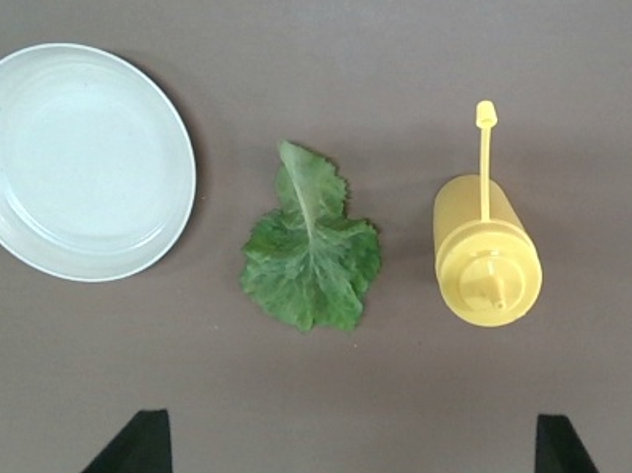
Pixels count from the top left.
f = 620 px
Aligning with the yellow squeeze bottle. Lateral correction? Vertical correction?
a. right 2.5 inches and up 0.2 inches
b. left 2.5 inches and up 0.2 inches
a.
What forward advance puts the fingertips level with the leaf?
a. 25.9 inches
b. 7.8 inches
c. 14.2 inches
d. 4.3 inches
c.
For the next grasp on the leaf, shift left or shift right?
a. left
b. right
a.
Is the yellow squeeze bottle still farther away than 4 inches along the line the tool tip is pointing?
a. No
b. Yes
b.
